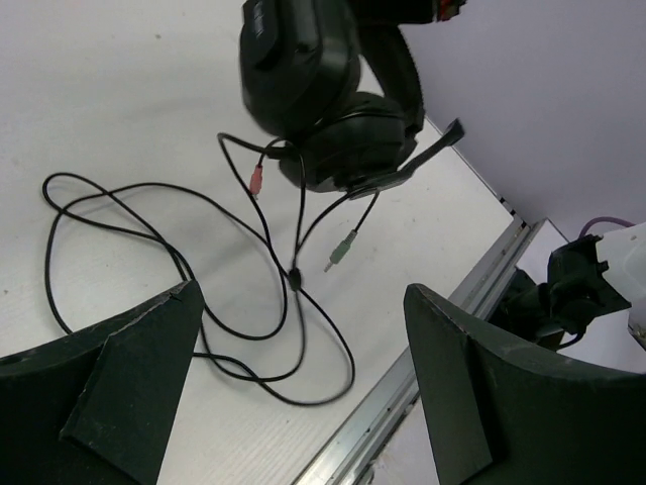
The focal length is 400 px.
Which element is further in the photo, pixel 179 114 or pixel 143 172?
pixel 179 114

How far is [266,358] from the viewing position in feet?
1.161

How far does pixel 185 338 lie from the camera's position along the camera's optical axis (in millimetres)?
132

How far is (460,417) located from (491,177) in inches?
29.43

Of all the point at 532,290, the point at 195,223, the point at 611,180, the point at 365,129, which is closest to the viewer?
the point at 365,129

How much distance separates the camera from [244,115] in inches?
19.43

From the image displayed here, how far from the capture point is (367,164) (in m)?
0.248

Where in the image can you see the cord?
[158,235]

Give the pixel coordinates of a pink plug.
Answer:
(257, 181)

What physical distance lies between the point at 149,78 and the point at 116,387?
44.9cm

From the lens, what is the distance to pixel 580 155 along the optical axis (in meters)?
0.651

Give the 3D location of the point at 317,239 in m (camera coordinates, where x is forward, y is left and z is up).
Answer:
(0.451, -0.002, 0.007)

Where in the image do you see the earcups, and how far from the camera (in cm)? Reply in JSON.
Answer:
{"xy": [323, 111], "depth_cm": 21.8}

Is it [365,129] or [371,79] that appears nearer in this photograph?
[365,129]

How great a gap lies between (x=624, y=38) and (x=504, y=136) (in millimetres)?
205

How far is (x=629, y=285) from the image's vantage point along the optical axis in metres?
0.406

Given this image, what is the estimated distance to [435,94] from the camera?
0.753 meters

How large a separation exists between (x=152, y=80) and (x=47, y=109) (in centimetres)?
12.1

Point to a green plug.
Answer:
[345, 248]

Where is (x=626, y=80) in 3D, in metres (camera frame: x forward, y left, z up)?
(0.580, -0.460, 0.245)

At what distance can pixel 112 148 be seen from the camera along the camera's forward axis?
0.383 m
